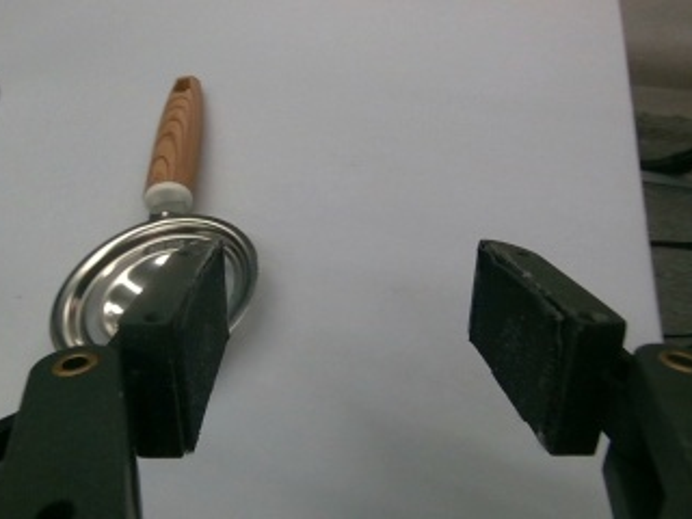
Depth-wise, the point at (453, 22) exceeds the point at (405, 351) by 17.0 centimetres.
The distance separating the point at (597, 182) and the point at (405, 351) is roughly 11.9 centimetres.
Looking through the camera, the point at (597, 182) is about 20.4 centimetres away.
